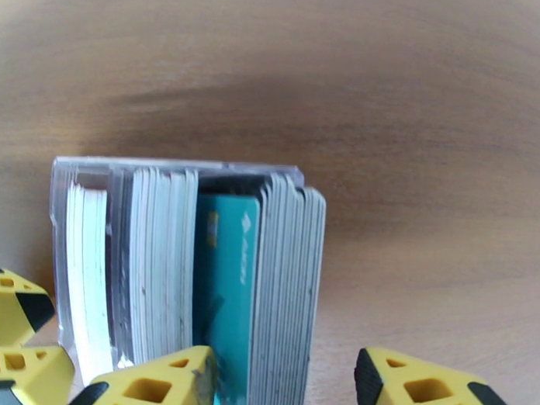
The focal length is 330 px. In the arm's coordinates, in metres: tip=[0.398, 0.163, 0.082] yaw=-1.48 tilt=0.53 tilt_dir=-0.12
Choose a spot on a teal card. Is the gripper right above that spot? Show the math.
Teal card: at (227, 219)
Spot straight below the gripper: (306, 351)
Offset right in the picture ~ -0.022 m
Offset up in the picture ~ 0.040 m
Picture right, in the arm's axes = (cos(yaw), sin(yaw)) = (cos(-1.48), sin(-1.48)) = (0.091, -0.996)
Picture up, in the arm's axes = (-sin(yaw), cos(yaw)) = (0.996, 0.091)
Move = offset right * picture right + offset up * picture up = -0.022 * (0.091, -0.996) + 0.040 * (0.996, 0.091) = (0.038, 0.026) m
Target = tip + move = (0.398, 0.163) + (0.038, 0.026) = (0.436, 0.189) m
Distance to move = sqrt(0.038**2 + 0.026**2) = 0.046 m
Lined up (within 0.02 m)? 0.046 >= 0.02, so no
